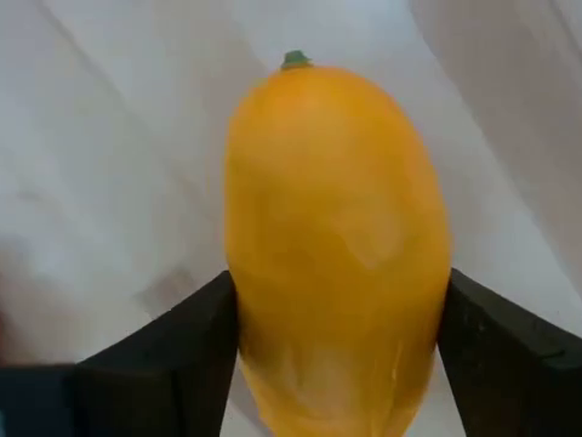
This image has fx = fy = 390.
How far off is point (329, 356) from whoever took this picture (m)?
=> 0.080 meters
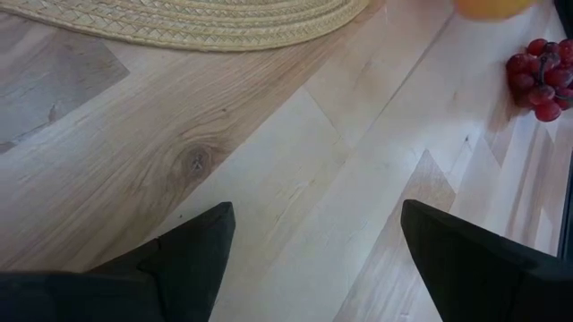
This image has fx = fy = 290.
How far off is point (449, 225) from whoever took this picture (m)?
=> 0.079 meters
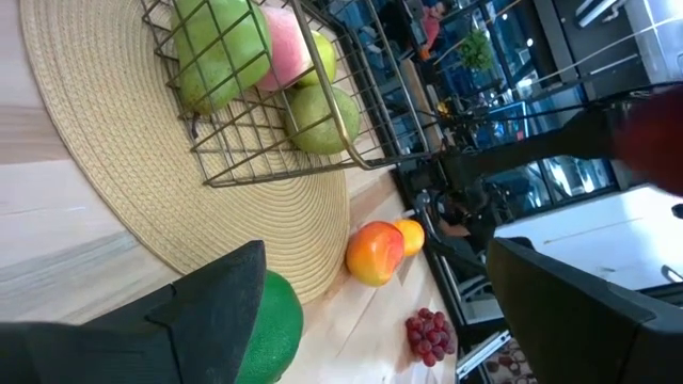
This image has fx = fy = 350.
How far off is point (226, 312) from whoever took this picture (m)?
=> 0.080 meters
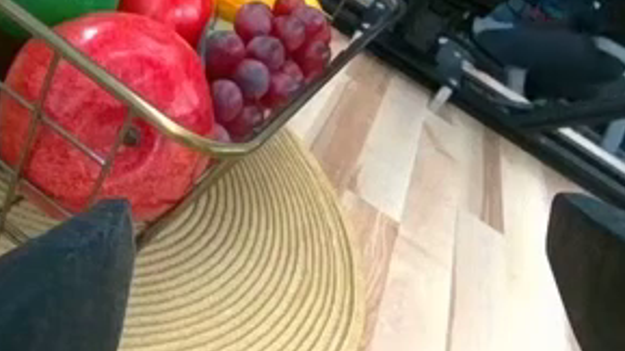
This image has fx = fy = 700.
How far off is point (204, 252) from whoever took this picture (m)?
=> 0.355 meters
